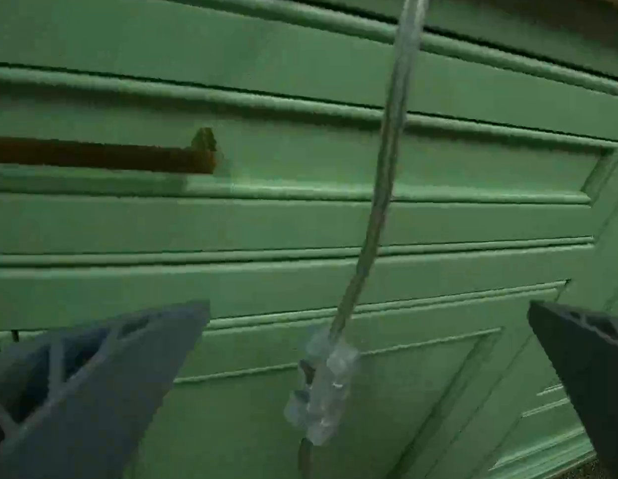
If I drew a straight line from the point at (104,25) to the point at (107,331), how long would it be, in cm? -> About 12 cm.
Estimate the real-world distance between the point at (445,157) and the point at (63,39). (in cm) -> About 19 cm.
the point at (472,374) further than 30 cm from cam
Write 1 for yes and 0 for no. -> 1
